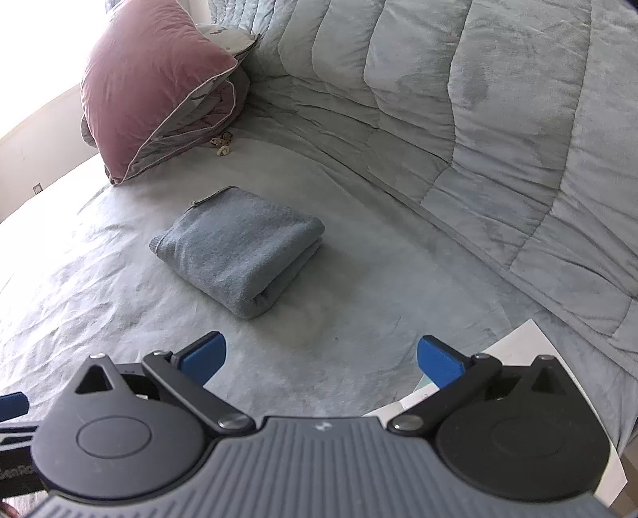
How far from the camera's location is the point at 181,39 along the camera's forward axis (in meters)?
0.414

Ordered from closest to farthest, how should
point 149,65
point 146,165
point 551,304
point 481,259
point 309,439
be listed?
point 309,439 → point 551,304 → point 481,259 → point 149,65 → point 146,165

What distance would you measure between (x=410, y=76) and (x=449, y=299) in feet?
0.858

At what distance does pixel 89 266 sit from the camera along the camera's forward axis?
0.412m

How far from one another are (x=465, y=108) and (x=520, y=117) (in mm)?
69

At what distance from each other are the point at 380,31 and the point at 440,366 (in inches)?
15.99

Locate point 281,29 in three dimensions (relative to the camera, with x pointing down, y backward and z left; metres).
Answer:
(-0.505, -0.475, 0.091)

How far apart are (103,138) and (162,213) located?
0.277 meters

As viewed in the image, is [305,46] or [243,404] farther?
[305,46]

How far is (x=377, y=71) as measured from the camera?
0.329 m

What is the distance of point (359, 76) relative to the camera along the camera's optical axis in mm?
363

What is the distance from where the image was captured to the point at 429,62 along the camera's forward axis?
0.260 m

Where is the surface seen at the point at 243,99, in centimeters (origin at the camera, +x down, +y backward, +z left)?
(-48.6, -73.4, 23.2)

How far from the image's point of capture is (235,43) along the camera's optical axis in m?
0.566

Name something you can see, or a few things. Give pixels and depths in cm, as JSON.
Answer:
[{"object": "pink pillow", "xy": [155, 79], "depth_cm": 43.0}, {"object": "quilted grey comforter", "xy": [458, 119], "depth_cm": 28.3}]

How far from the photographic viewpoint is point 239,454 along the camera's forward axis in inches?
1.97

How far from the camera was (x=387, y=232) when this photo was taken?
0.360 m

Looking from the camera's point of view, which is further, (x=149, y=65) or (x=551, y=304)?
(x=149, y=65)
